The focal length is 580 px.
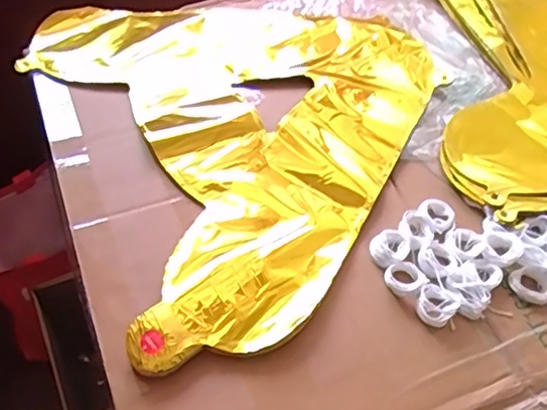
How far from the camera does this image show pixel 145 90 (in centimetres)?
52.9

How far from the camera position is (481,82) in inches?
22.34

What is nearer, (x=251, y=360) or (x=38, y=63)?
(x=251, y=360)

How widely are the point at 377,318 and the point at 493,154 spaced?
0.636 feet

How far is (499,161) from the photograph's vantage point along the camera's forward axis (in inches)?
19.36

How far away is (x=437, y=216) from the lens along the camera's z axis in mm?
453

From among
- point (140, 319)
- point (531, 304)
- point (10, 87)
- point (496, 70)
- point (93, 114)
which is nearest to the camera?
point (140, 319)

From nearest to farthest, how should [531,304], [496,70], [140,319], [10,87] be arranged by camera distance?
1. [140,319]
2. [531,304]
3. [496,70]
4. [10,87]

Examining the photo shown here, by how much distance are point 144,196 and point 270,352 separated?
0.536 feet

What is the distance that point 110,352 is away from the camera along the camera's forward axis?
0.38 meters

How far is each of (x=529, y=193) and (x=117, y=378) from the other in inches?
13.36

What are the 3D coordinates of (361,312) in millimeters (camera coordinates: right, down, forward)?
(60, 74, 400)

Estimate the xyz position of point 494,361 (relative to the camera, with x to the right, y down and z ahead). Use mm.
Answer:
(147, 104, 387)

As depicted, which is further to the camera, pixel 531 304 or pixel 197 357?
pixel 531 304

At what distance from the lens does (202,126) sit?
50.1cm

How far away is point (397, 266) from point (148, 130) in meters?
0.23

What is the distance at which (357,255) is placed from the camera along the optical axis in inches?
16.80

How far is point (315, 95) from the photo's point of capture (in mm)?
527

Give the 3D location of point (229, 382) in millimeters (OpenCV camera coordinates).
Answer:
(-28, 112, 368)

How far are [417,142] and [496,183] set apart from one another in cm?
7.5

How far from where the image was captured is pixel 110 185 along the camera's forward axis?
1.529 feet

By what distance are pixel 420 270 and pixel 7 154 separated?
1019 mm

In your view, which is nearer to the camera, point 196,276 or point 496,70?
point 196,276
